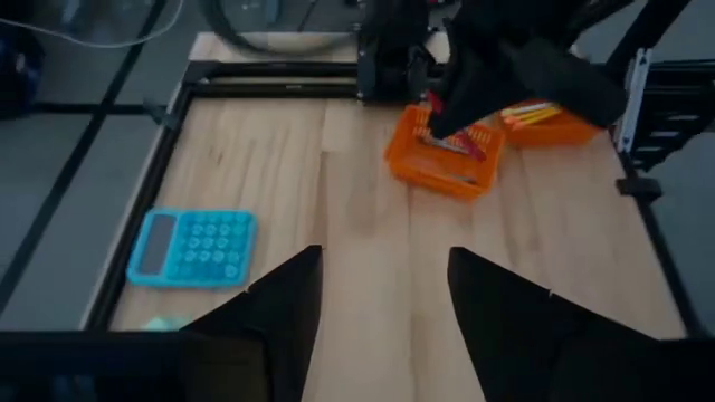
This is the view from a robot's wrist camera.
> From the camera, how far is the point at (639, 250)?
Looks like 19.6 in.
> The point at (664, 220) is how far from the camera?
Estimated at 20.5 in.
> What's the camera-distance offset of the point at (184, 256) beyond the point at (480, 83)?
My estimate is 9.5 in.
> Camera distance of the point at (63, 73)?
78.9 in or so.
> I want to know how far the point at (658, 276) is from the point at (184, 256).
Roughly 25.0 in.
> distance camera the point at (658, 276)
I'd estimate 18.9 in.
